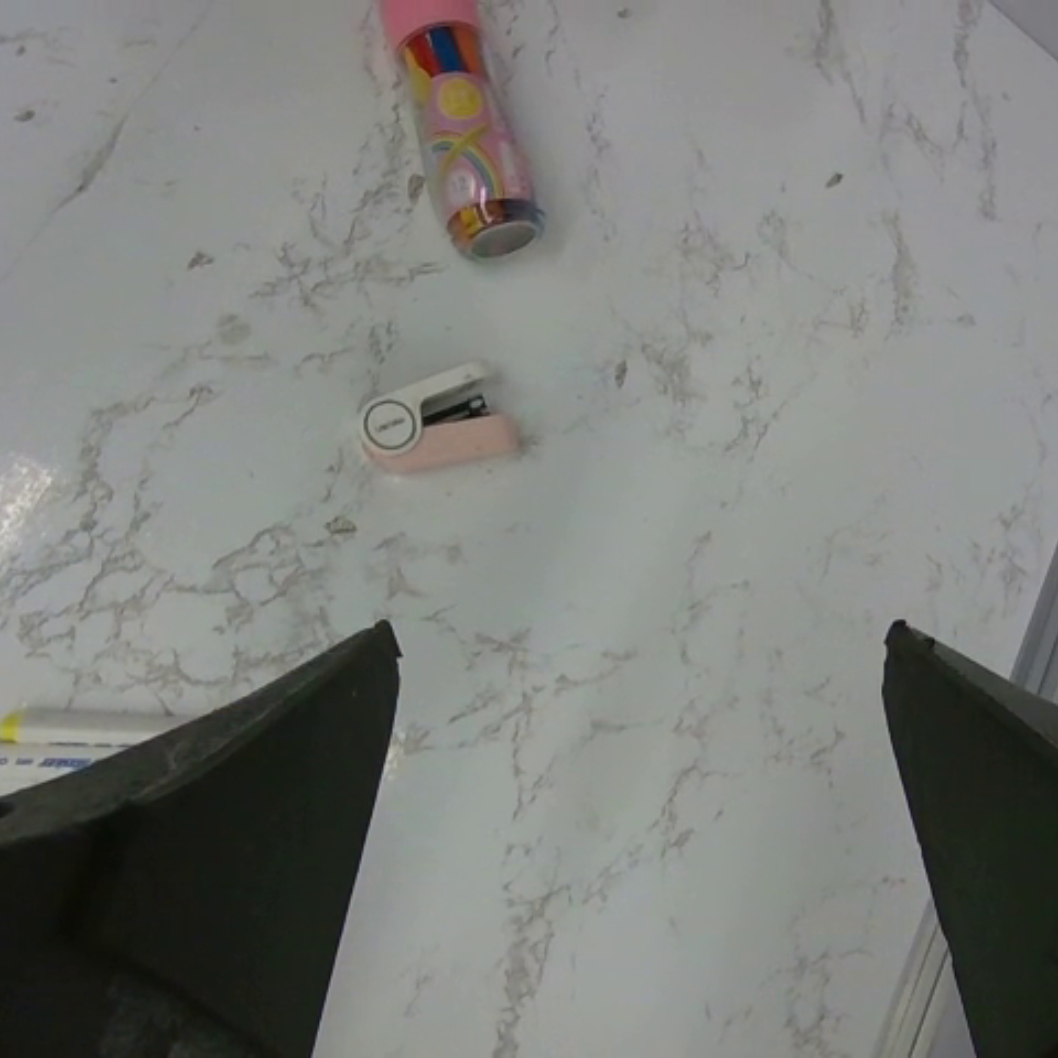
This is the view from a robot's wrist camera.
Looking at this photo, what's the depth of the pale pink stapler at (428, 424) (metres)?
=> It's roughly 0.373 metres from the lens.
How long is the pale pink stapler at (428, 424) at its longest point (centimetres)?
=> Around 5.5 centimetres long.
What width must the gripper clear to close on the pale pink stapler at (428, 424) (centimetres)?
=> roughly 3.6 centimetres
